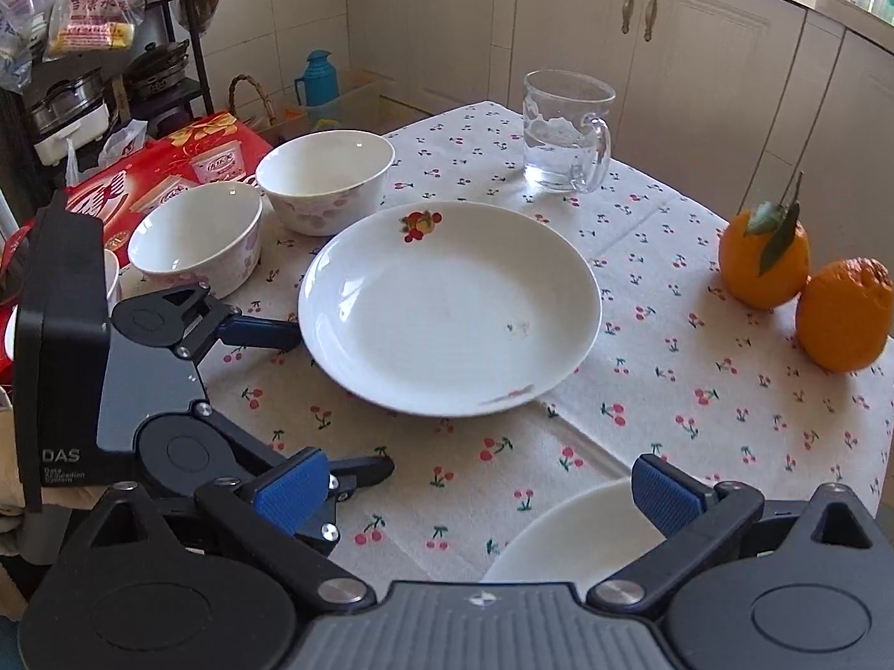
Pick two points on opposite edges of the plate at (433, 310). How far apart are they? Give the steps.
Actual size: about 17.6 cm
Opposite edges: (298, 309), (600, 309)
Size in the image = 600 - 298 = 302 px
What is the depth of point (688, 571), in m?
0.062
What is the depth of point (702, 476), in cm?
24.0
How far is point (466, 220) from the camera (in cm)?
33.5
